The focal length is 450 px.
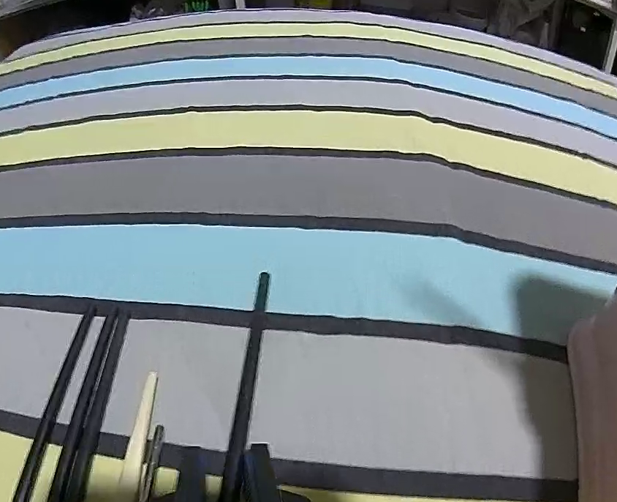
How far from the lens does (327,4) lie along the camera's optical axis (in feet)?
4.232

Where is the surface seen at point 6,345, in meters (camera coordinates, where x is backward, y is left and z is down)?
(-0.143, 0.117, 0.033)

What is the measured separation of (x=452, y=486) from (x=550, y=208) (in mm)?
157

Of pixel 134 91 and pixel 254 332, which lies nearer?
pixel 254 332

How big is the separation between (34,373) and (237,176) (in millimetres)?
128

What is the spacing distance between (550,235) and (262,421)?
0.523ft

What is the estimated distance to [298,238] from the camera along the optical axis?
7.22 inches

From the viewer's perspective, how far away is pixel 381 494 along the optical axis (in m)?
0.113

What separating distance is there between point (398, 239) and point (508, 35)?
1448mm

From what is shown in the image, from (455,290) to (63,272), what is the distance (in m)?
0.159

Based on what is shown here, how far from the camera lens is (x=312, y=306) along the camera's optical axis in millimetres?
159

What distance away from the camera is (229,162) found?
0.729ft

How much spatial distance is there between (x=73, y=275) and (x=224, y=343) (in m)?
0.076

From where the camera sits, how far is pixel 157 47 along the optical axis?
37.1 cm

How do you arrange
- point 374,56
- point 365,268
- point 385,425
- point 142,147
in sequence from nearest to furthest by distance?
1. point 385,425
2. point 365,268
3. point 142,147
4. point 374,56

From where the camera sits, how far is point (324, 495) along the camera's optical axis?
0.111 metres

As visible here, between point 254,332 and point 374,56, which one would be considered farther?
point 374,56

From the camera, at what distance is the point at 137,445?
4.66 inches

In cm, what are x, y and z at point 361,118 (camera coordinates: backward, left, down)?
(-25.7, -3.3, -7.8)

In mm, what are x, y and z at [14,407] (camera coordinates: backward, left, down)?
(-125, 101, 51)

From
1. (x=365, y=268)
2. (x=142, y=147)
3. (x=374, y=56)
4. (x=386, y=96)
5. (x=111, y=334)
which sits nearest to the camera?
(x=111, y=334)

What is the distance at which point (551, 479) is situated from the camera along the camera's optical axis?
0.376ft

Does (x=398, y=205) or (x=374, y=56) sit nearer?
(x=398, y=205)
